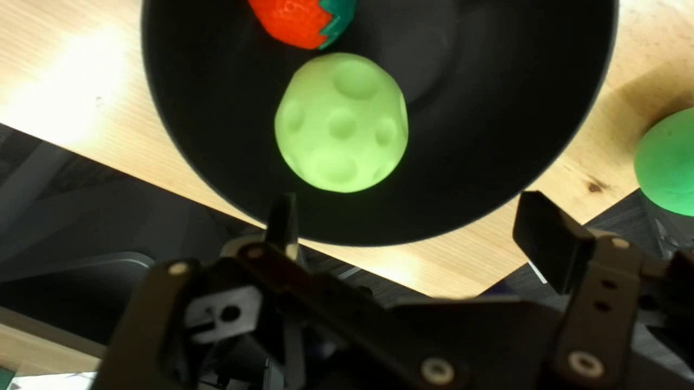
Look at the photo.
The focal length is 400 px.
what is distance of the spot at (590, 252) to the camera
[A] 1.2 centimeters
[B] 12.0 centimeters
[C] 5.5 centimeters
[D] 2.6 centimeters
B
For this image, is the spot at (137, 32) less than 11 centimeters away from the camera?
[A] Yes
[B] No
B
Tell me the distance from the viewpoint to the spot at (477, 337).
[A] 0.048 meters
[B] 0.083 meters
B
